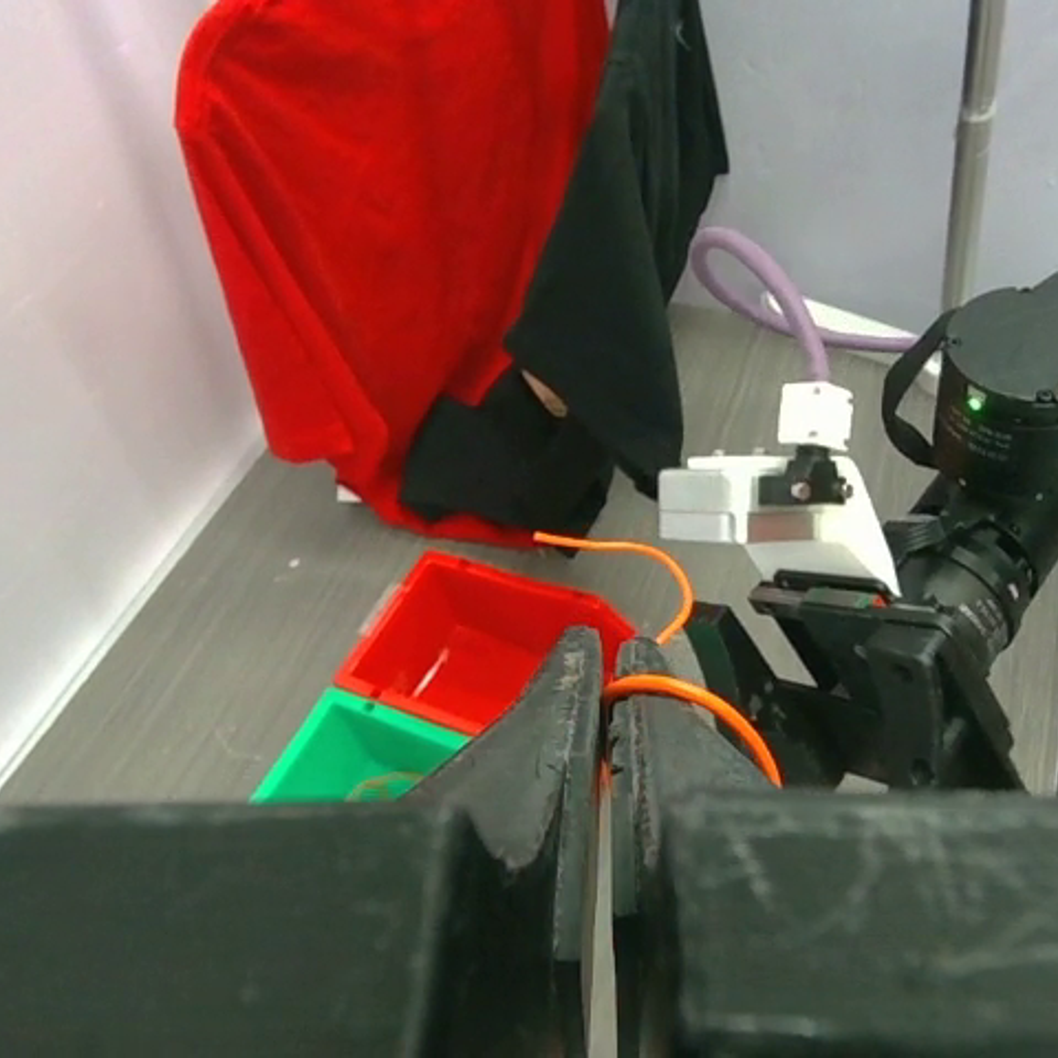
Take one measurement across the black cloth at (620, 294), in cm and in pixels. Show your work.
Physical size ~ 40.6 cm
Endpoints: (513, 524), (715, 91)
Size in the image = sqrt((715 - 513)**2 + (524 - 91)**2) = 478 px
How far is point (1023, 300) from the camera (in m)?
0.32
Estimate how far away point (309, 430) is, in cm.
64.2
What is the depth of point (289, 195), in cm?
57.1
